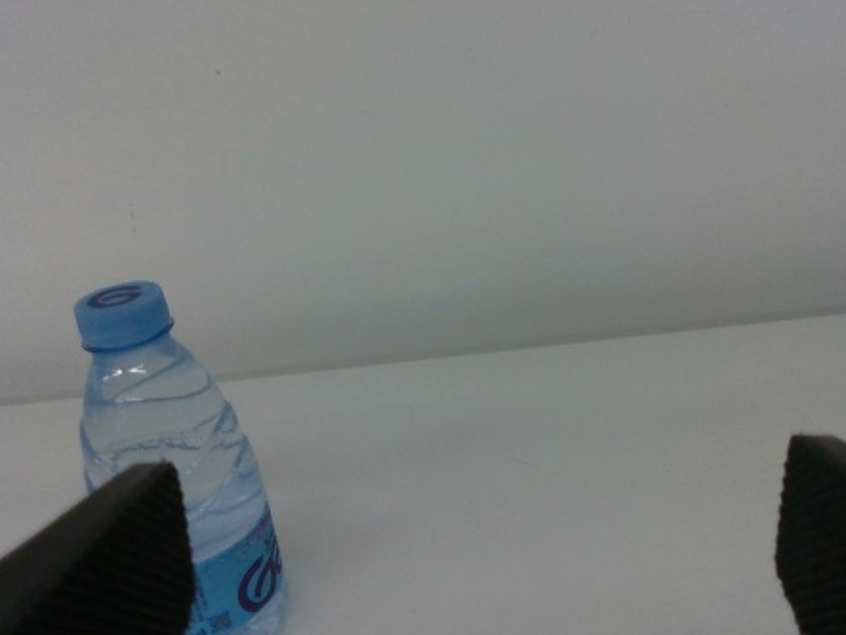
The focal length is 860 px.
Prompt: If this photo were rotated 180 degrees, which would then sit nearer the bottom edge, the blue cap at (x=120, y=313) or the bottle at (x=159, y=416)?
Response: The blue cap.

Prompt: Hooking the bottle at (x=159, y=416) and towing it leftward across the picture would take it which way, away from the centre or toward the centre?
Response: Away from the centre.

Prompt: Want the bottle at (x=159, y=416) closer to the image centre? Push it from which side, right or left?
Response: Left.

